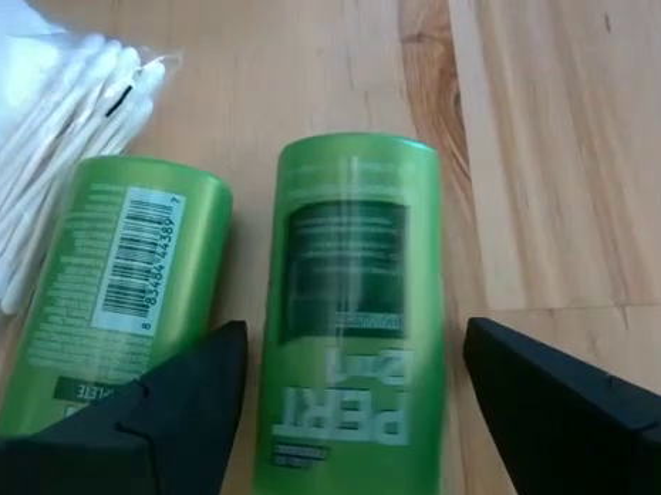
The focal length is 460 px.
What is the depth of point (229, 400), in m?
0.089
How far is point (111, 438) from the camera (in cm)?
5.6
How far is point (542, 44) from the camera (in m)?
0.132
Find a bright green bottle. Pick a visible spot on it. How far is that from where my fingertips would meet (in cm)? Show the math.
Where the fingertips would meet: at (368, 335), depth ≈ 10.9 cm
Bright green bottle: at (351, 389), depth ≈ 8.5 cm
Forward = object depth - fingertip depth = 8.5 - 10.9 = -2.4 cm
Right of the fingertips ≈ -0.5 cm
Down from the fingertips ≈ 0.6 cm
Straight-line distance = √(forward² + right² + down²) = √((-2.4)² + (-0.5)² + 0.6²) = 2.5 cm
